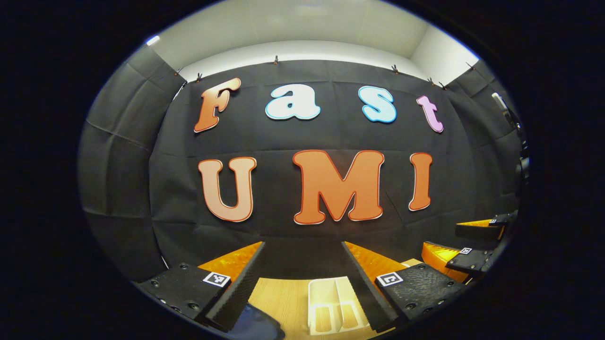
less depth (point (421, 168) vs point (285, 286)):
point (285, 286)
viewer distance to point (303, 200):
56.0 cm
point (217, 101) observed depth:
61.1 cm
